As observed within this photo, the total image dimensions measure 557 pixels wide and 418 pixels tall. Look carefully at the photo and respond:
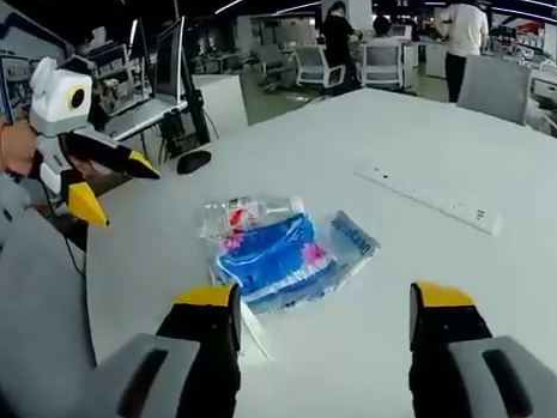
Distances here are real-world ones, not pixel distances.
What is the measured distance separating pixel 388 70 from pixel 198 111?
250.3 cm

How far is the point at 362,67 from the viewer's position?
243.7cm

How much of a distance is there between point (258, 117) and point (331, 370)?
342.2 centimetres

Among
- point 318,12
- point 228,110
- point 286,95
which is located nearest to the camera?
point 228,110

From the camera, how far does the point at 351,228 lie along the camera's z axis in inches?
13.24

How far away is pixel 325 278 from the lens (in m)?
0.30

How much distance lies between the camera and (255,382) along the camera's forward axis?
223mm

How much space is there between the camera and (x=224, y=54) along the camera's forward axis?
4.93 m

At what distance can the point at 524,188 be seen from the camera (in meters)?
0.33

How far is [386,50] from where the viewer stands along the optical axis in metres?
2.21

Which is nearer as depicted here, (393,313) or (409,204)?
(393,313)

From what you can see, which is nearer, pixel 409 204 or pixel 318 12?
pixel 409 204

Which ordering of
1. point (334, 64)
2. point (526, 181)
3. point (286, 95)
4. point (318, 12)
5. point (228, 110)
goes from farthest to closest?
point (318, 12) → point (286, 95) → point (334, 64) → point (228, 110) → point (526, 181)

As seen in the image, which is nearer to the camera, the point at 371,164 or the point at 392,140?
the point at 371,164

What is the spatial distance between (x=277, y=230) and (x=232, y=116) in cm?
197.2

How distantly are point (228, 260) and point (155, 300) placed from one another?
14.5 centimetres

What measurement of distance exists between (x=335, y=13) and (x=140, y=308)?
3.81m

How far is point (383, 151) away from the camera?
53.8cm

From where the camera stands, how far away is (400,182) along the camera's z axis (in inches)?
17.14

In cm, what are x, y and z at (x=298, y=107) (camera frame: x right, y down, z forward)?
(27.2, -146.3, 343.5)

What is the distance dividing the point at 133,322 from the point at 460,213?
1.743 feet

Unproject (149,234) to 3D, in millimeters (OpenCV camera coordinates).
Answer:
(-254, 57, 449)

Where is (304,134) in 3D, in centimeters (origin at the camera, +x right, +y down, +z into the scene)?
(7.2, -20.7, 68.1)
